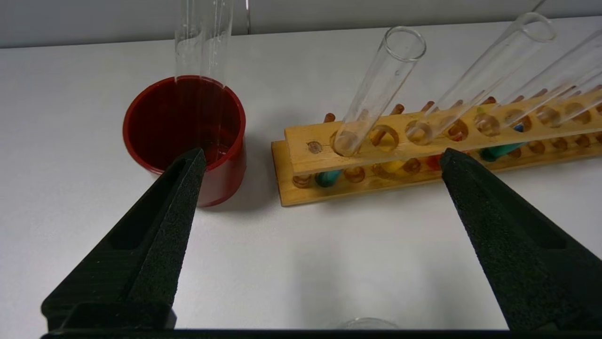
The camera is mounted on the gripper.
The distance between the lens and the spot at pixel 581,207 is 320 millimetres.
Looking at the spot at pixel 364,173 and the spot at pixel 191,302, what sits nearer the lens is the spot at pixel 191,302.
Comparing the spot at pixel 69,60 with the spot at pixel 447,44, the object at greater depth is the spot at pixel 447,44.
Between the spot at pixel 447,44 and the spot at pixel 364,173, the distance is 230 millimetres.
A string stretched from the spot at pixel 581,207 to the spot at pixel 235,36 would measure 427 millimetres.
